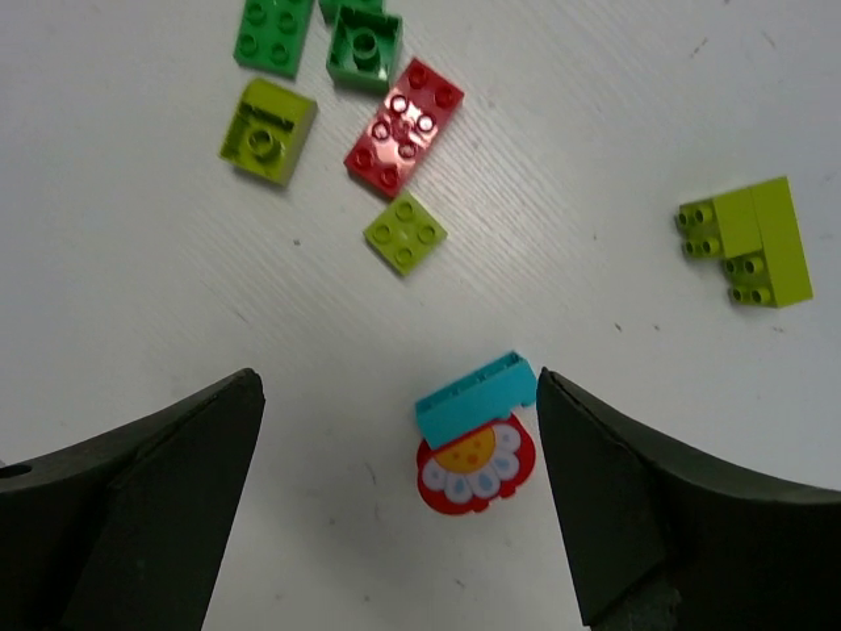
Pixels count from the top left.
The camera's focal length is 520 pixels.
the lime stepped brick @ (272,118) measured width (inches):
1.4
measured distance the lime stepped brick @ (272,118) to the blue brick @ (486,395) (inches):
6.9
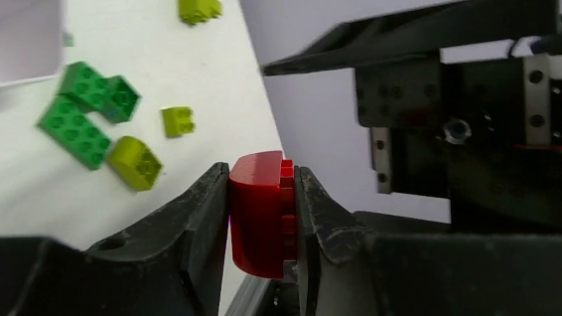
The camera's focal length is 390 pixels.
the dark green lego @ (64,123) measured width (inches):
1.2
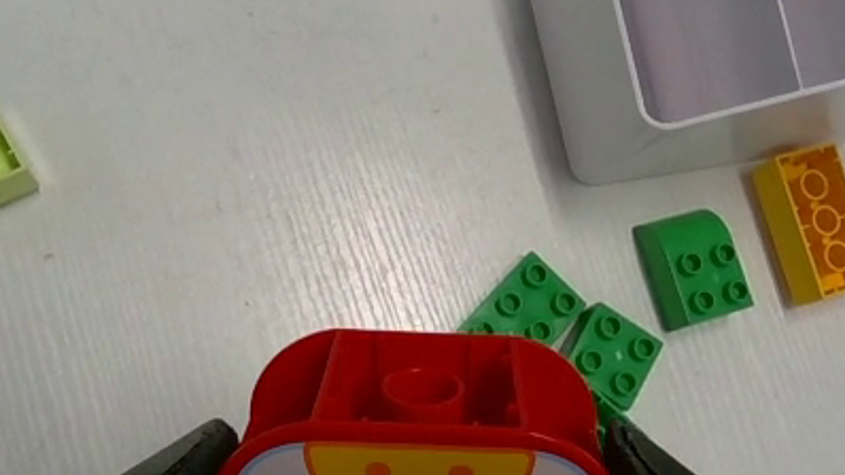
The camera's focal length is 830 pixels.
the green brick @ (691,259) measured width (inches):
1.5
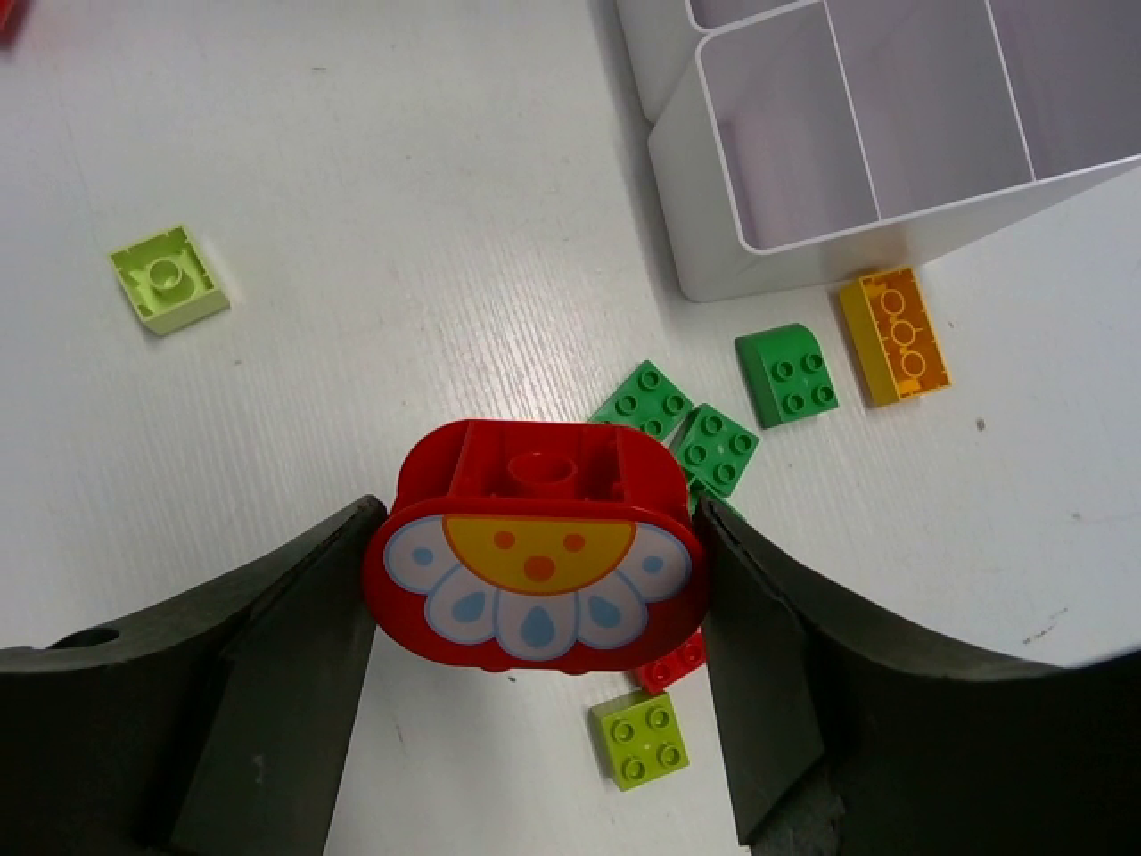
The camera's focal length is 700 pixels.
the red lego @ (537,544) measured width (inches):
2.3
